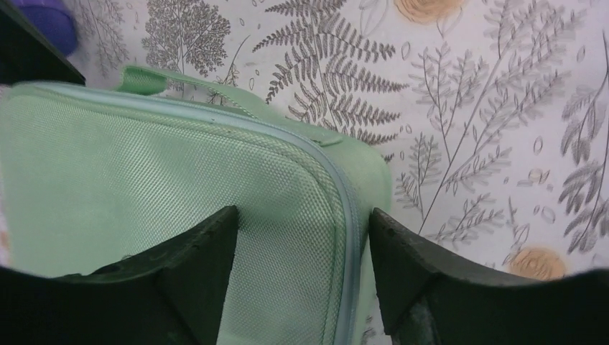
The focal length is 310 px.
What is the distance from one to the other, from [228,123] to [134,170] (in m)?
0.061

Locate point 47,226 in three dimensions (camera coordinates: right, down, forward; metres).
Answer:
(-0.165, 0.032, 0.195)

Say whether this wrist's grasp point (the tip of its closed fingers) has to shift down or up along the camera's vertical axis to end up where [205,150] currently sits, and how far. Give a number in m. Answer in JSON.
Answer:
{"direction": "up", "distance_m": 0.030}

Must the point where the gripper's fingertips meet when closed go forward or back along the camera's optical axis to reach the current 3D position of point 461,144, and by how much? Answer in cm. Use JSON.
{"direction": "forward", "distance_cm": 3.2}

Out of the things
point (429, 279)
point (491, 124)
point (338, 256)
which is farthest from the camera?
point (491, 124)

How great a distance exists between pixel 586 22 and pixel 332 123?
139mm

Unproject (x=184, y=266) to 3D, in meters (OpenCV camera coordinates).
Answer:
(-0.033, 0.025, 0.084)

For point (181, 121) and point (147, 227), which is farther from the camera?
point (147, 227)

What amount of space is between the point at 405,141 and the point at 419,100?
0.026 m

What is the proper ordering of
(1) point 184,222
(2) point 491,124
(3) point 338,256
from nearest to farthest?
(3) point 338,256
(1) point 184,222
(2) point 491,124

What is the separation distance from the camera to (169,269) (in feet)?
0.249

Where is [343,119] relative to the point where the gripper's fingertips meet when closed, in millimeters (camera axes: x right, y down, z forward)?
(27, -56, 56)

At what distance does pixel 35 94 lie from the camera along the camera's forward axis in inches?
6.94

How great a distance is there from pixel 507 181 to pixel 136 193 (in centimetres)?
20.4

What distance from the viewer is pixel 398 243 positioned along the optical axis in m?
0.101

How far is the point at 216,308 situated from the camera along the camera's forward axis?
0.114m

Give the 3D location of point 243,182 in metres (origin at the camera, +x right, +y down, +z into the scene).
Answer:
(-0.027, 0.003, 0.132)

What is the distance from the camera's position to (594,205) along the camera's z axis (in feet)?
0.530

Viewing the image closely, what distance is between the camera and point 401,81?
187 mm

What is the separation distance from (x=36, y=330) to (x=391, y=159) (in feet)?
0.605

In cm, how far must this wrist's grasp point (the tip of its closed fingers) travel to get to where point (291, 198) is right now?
2.5

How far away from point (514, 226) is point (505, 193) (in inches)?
0.81

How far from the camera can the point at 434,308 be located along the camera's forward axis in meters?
0.071

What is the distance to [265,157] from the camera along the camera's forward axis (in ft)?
0.414

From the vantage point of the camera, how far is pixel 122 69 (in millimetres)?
276

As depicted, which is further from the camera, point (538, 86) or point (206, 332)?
point (538, 86)

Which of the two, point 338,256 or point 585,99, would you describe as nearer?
point 338,256
